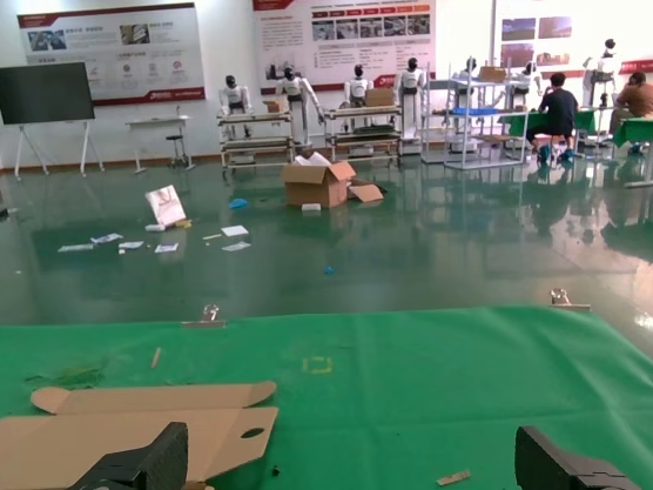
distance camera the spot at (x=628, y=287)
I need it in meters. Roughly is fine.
About 2.73 meters

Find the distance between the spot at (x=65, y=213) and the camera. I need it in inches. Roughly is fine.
About 186 inches

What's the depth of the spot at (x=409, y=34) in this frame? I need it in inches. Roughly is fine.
About 250 inches

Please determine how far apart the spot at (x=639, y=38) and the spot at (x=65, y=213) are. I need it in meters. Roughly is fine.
About 7.41 meters

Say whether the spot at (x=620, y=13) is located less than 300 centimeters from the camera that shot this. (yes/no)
No

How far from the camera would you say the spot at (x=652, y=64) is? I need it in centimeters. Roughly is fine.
About 622 centimeters

